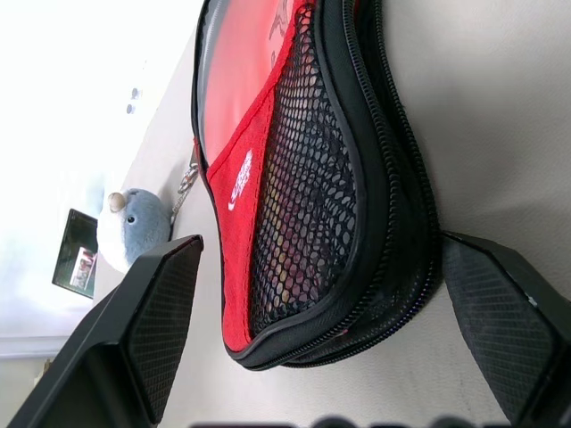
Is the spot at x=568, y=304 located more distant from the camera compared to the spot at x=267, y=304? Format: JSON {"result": false}
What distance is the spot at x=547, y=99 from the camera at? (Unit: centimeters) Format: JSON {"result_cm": 8.6}
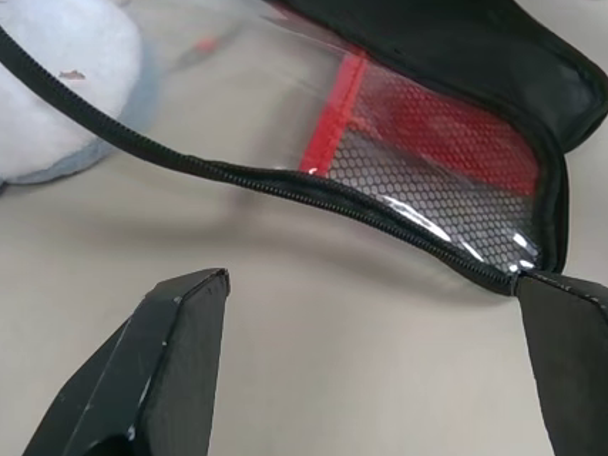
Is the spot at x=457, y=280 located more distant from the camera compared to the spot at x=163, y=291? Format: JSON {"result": true}
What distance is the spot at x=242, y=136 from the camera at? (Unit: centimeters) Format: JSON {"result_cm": 25.7}
